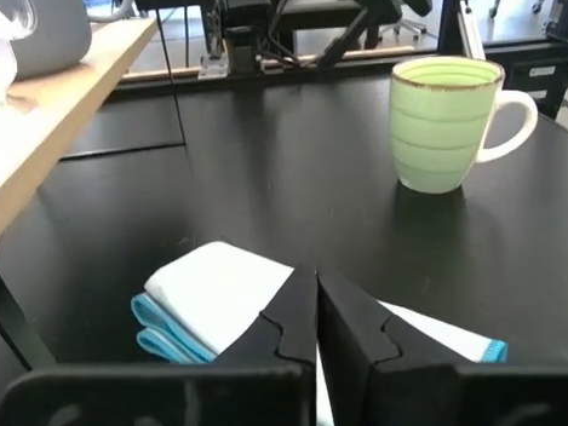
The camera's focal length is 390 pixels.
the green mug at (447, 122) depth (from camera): 31.2 centimeters.
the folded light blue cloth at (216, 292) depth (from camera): 25.8 centimeters.
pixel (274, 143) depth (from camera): 47.7 centimeters.
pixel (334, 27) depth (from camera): 103.4 centimeters.
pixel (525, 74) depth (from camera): 72.6 centimeters.
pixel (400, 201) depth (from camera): 35.8 centimeters.
